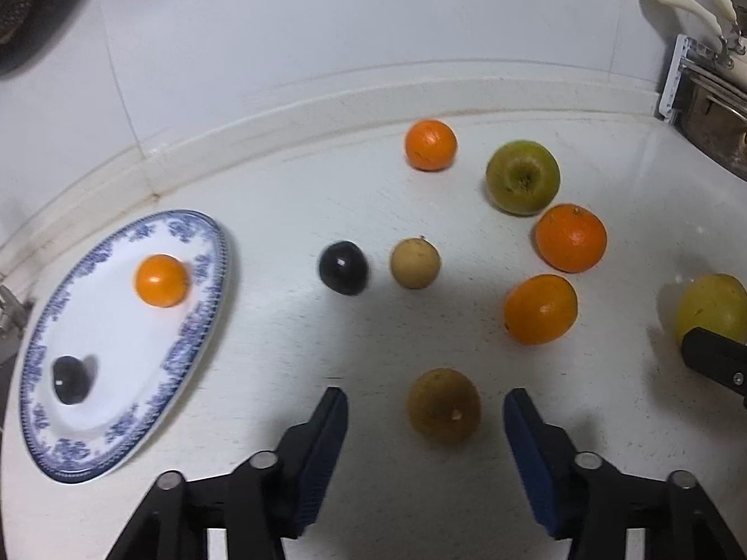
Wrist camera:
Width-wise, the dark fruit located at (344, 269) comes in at 0.025m.
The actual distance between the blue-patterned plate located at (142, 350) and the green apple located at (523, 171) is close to 0.249m.
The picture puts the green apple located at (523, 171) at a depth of 0.189m.
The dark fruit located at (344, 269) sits 0.162m from the camera.
